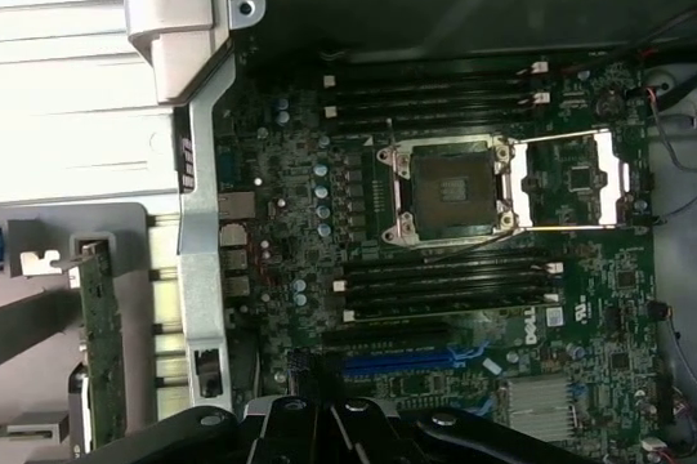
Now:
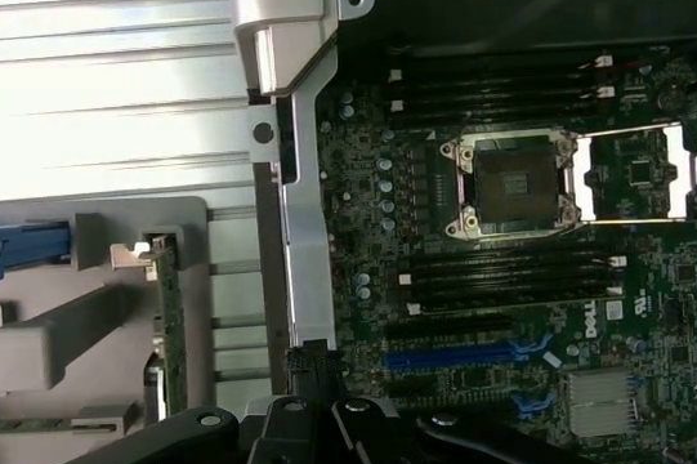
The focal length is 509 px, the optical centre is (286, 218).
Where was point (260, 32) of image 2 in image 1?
[154, 42]
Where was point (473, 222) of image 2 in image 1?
[410, 228]
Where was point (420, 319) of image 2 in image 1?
[358, 325]
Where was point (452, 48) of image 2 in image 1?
[387, 54]
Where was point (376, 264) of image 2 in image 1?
[314, 271]
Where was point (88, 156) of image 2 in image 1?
[28, 162]
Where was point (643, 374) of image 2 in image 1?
[584, 380]
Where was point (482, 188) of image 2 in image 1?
[419, 194]
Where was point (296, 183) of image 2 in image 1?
[194, 192]
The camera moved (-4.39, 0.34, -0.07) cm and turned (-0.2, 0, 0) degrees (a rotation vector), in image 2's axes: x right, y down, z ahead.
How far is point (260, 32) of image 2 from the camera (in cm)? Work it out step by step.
In image 1: (154, 42)
Lens distortion: small
With the camera's turn undone = (154, 42) rotated by (0.2, 0, 0) degrees = (154, 40)
Parallax in x = 154 - 260 = -106 px
Pixels from centre = 154 - 286 = -132 px
Depth = (focal length · move right - pixels from centre · move ahead) / parallax = (509 · (-4.39) - (-132) · (-0.07)) / (-106) = (-2234.51 - 9.24) / (-106) = -2243.75 / (-106) = 21.2 cm
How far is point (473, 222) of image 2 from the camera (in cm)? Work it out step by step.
In image 1: (410, 228)
Lens distortion: small
With the camera's turn undone = (410, 228) rotated by (0.2, 0, 0) degrees = (410, 226)
Parallax in x = 410 - 473 = -63 px
Pixels from centre = 410 - 286 = 124 px
Depth = (focal length · move right - pixels from centre · move ahead) / parallax = (509 · (-4.39) - 124 · (-0.07)) / (-63) = (-2234.51 - (-8.68)) / (-63) = -2225.83 / (-63) = 35.3 cm
